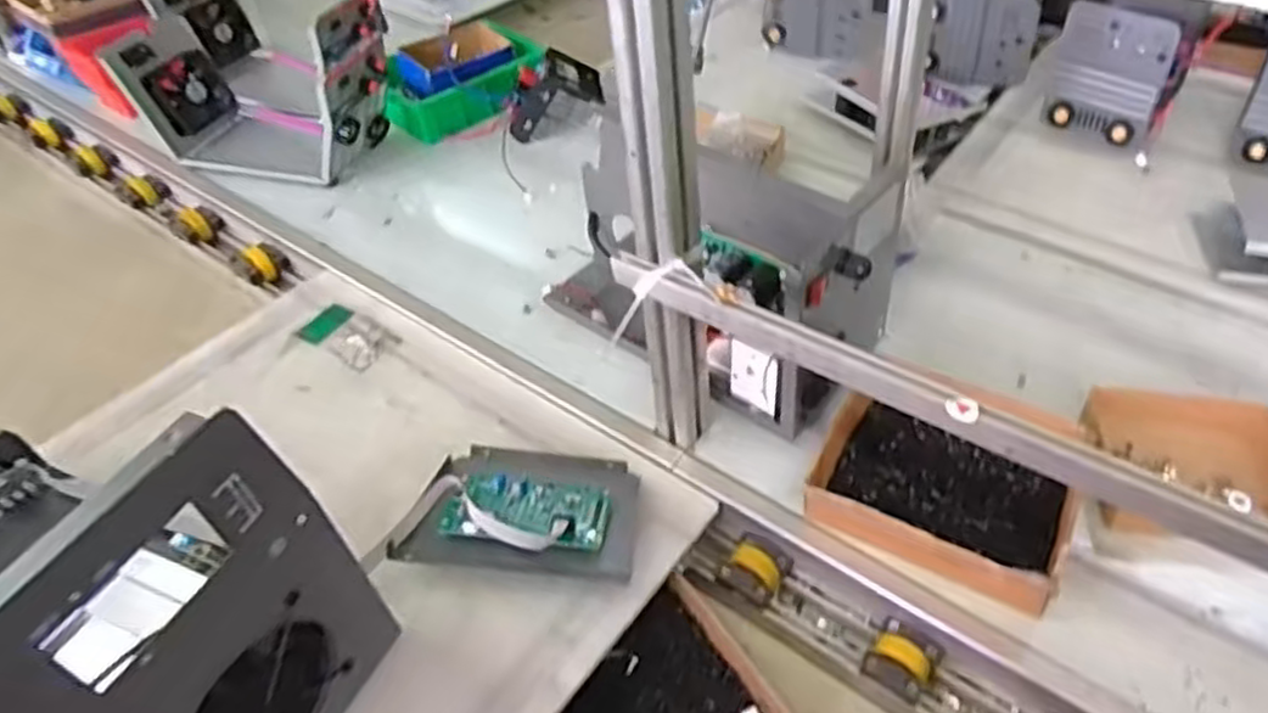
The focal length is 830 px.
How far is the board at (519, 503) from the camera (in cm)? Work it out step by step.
Endpoints: (392, 531), (634, 553)
Physical size: about 22.2 cm
Size in the image = sqrt((634 - 392)^2 + (553 - 531)^2) = 243 px
Depth = focal length * physical size / size in the image = 830 * 22.2 / 243 = 75.8 cm
